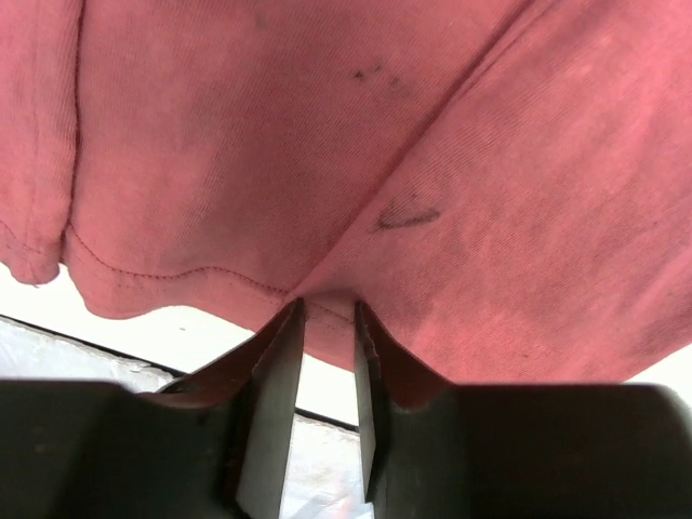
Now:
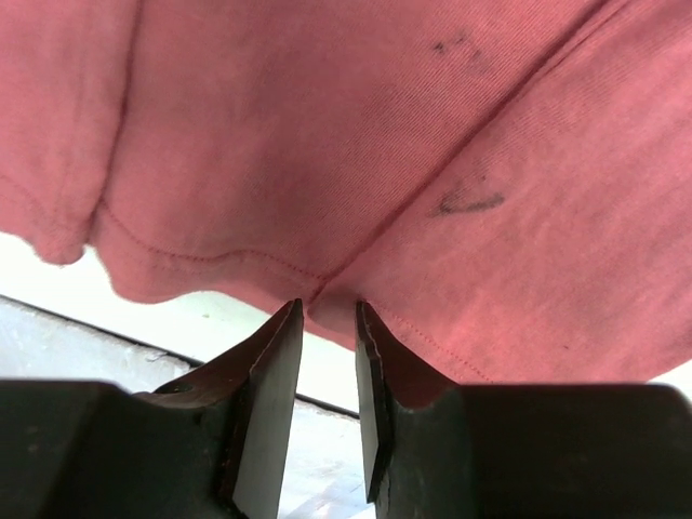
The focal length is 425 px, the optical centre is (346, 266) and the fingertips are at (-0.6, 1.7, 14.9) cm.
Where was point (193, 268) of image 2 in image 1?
[156, 286]
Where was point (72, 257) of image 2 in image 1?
[47, 277]
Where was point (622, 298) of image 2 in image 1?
[574, 308]
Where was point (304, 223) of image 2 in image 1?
[258, 241]
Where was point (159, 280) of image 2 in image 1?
[125, 298]
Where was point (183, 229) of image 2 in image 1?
[141, 250]
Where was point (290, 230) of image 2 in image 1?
[246, 248]
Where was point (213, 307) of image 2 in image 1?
[187, 321]
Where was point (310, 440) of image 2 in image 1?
[297, 447]
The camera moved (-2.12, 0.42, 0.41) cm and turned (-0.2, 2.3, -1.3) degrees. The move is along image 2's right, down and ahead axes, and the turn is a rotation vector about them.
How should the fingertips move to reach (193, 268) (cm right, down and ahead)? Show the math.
In image 1: (156, 286)
Lens distortion: small
Without the rotation = (156, 286) rotated by (0.2, -2.3, 1.3) degrees = (135, 280)
Disparity in x = 135 - 193 = -58 px
Pixels from centre = 135 - 346 = -211 px
Depth = (focal length × move right - pixels from centre × move ahead) / disparity = (425 × (-2.12) - (-211) × 0.41) / (-58) = (-901 - (-86.51)) / (-58) = -814.49 / (-58) = 14.0 cm
Right of the camera = (x - centre x) × depth / focal length = (193 - 346) × 14.0 / 425 = -5.0 cm
Down from the camera = (y - centre y) × depth / focal length = (268 - 266) × 14.0 / 425 = 0.1 cm
Offset = (right, down, depth) - fingertips = (-5.0, 0.1, 14.0) - (-0.6, 1.7, 14.9) = (-4.4, -1.6, -0.9) cm
Between the fingers? maybe
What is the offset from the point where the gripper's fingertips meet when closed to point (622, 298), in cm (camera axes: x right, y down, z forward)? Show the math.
In image 1: (574, 308)
Lens distortion: small
Without the rotation = (574, 308) rotated by (0.2, -2.3, 1.3) degrees = (551, 311)
Disparity in x = 551 - 622 = -71 px
Pixels from centre = 551 - 346 = 205 px
Depth = (focal length × move right - pixels from centre × move ahead) / disparity = (425 × (-2.12) - 205 × 0.41) / (-71) = (-901 - 84.05) / (-71) = -985.05 / (-71) = 13.9 cm
Right of the camera = (x - centre x) × depth / focal length = (622 - 346) × 13.9 / 425 = 9.0 cm
Down from the camera = (y - centre y) × depth / focal length = (298 - 266) × 13.9 / 425 = 1.0 cm
Offset = (right, down, depth) - fingertips = (9.0, 1.0, 13.9) - (-0.6, 1.7, 14.9) = (9.6, -0.7, -1.0) cm
Between the fingers? no
